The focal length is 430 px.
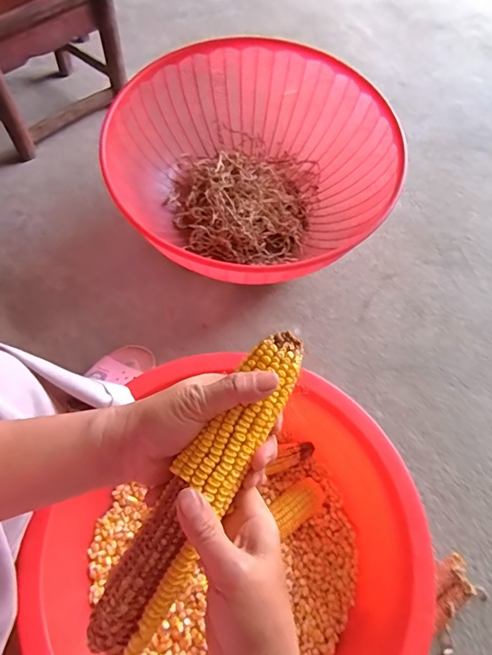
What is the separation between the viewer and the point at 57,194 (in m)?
1.02

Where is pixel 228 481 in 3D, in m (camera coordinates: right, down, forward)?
(-0.012, 0.102, 0.281)

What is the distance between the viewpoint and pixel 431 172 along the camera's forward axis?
1138 mm

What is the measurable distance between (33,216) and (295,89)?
68.3cm

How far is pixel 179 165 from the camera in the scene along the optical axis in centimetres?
99.1

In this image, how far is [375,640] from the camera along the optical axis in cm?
55.7

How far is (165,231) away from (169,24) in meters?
0.98

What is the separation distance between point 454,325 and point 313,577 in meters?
0.56

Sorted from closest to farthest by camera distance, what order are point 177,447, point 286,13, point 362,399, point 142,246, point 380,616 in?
point 177,447 → point 380,616 → point 362,399 → point 142,246 → point 286,13

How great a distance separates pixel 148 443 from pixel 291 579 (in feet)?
1.59

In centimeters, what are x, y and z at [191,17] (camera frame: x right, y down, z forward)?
(-19.4, -109.4, 149.5)

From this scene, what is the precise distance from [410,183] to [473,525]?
78.9 cm

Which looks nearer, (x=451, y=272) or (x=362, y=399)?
(x=362, y=399)

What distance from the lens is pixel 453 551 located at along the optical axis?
27.26 inches

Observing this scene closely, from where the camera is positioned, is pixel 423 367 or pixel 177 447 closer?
pixel 177 447

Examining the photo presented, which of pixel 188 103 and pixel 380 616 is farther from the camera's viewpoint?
pixel 188 103

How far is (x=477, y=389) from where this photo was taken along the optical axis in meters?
0.86

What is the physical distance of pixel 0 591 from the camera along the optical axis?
0.36 meters

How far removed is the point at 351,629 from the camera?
606 millimetres

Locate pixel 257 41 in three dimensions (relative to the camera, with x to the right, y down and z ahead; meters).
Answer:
(0.025, -0.638, 0.949)

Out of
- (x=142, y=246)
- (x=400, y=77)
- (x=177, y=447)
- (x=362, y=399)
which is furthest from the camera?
(x=400, y=77)

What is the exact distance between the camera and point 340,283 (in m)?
0.95

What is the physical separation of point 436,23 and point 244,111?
1051mm
